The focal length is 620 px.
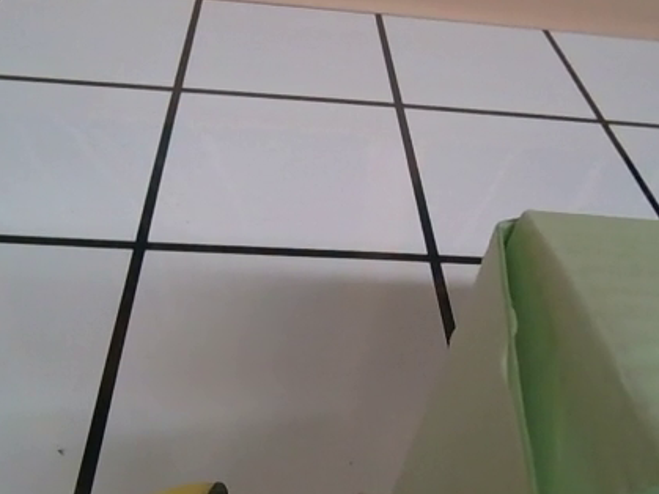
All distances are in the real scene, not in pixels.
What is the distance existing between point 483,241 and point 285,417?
0.103m

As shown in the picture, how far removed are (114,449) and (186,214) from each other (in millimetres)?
91

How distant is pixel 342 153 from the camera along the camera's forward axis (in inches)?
10.14

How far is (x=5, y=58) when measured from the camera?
282 mm

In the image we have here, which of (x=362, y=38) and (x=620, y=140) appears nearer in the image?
(x=620, y=140)

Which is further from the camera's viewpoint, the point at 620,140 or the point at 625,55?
the point at 625,55

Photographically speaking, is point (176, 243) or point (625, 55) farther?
point (625, 55)

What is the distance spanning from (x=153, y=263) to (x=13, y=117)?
103 mm

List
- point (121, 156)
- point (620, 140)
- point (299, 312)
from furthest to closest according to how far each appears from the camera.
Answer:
point (620, 140)
point (121, 156)
point (299, 312)

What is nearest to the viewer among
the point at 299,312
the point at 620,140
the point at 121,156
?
the point at 299,312

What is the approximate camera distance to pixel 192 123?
0.857 ft

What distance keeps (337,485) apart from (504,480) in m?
0.092

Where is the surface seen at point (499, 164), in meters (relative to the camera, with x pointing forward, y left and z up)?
(0.264, -0.072, 0.035)

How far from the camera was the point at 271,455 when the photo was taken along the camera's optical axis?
0.156m

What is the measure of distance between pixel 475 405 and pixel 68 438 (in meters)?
0.114

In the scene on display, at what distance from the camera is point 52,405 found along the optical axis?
0.160 metres

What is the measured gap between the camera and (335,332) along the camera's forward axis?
7.40 inches

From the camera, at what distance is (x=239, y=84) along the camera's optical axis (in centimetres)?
28.9

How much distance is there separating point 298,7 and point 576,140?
171mm

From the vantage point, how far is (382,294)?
0.202 metres

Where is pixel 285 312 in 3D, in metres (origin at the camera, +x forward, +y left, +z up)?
(0.192, 0.014, -0.020)

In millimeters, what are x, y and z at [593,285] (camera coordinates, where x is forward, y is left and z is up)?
(75, -32, -5)

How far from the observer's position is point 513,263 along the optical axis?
0.089m
